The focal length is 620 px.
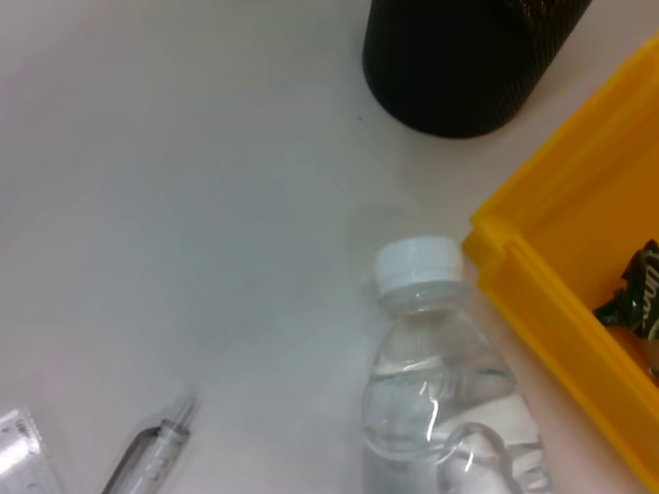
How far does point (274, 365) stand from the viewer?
0.241 m

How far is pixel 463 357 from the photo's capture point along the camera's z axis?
21.8 centimetres

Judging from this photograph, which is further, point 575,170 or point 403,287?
point 403,287

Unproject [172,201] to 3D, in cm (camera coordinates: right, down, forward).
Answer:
(-6.8, -2.0, 26.0)

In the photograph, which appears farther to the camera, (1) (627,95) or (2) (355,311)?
(2) (355,311)

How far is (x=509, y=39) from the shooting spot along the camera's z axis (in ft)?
0.728

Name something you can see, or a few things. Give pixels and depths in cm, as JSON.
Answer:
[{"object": "bottle", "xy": [439, 392], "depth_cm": 20.9}]

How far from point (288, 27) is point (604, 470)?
0.761ft

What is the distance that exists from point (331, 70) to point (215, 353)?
13.9 cm

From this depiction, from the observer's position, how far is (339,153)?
274 mm

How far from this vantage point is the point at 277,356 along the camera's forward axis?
243 mm

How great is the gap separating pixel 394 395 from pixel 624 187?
0.145 meters

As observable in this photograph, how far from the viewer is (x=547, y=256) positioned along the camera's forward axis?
0.868ft

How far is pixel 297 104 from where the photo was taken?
0.281 metres

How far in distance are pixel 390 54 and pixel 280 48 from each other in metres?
0.061

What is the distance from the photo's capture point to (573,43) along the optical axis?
30.5cm

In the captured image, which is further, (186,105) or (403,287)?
(186,105)

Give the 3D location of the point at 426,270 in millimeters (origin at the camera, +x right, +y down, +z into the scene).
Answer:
(31, 7, 216)
